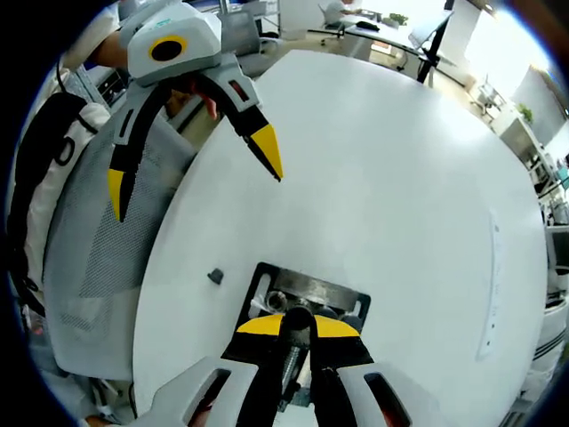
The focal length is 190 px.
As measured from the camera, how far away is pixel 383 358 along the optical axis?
0.577 ft

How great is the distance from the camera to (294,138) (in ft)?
0.900

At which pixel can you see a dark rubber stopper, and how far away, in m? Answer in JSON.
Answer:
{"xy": [298, 314], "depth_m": 0.119}

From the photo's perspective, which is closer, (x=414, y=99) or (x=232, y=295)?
(x=232, y=295)

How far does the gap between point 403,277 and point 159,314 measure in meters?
0.332

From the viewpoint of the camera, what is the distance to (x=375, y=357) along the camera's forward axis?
17.8 centimetres

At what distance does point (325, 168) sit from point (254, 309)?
0.206m

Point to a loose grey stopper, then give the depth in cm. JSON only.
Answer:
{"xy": [214, 276], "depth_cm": 19.8}

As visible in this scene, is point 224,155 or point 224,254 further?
point 224,155

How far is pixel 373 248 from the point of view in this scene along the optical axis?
0.724 feet

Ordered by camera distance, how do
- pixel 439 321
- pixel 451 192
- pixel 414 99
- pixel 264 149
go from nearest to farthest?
pixel 264 149 → pixel 439 321 → pixel 451 192 → pixel 414 99

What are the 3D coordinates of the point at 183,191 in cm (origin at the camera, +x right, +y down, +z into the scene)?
(-16.7, -5.4, 24.8)

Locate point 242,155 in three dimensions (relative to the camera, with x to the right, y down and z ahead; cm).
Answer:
(-7.8, -10.9, 26.5)

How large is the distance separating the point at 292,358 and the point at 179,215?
0.763 feet

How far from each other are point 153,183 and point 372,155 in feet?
1.144

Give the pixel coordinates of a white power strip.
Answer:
(495, 286)

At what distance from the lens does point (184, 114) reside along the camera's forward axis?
114.8 cm

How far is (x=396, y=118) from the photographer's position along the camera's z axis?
0.300 m

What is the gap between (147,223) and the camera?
23.4 centimetres

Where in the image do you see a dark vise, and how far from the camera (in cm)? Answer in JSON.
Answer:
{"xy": [307, 287], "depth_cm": 16.6}

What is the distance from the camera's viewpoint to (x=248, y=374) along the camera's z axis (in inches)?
1.82
